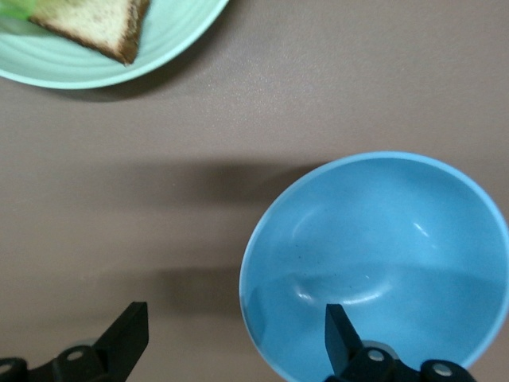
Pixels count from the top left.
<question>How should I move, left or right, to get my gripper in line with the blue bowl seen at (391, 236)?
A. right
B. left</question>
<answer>A</answer>
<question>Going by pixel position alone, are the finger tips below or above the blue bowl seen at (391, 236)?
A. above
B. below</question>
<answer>B</answer>
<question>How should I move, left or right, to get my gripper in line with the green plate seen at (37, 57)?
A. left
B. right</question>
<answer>A</answer>
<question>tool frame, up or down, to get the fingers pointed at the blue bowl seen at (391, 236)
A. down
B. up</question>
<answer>B</answer>
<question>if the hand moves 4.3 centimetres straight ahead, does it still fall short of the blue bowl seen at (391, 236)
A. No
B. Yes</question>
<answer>A</answer>
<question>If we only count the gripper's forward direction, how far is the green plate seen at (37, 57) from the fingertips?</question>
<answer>1.3 centimetres</answer>
